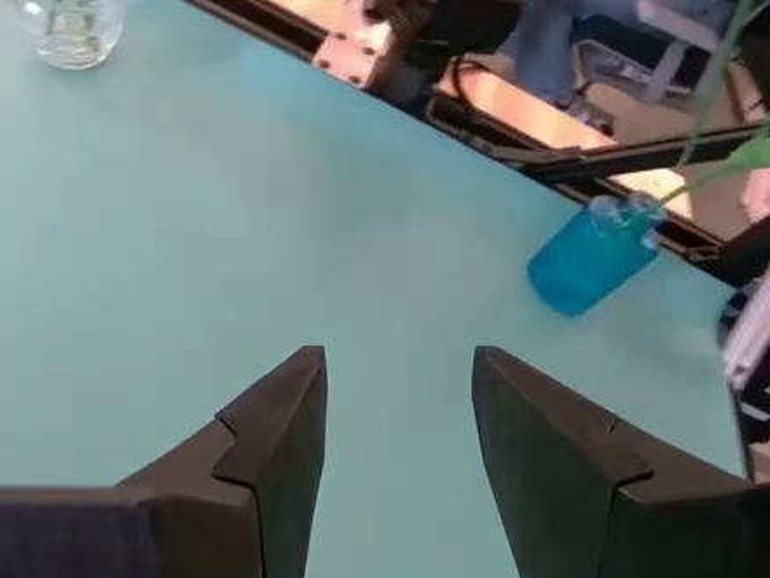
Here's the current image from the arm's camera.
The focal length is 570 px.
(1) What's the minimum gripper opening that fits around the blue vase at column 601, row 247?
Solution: Somewhere near 6.2 centimeters.
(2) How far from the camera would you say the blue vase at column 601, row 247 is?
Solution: The blue vase at column 601, row 247 sits about 42.5 centimeters away.
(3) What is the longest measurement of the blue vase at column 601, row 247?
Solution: It's about 11.2 centimeters long.
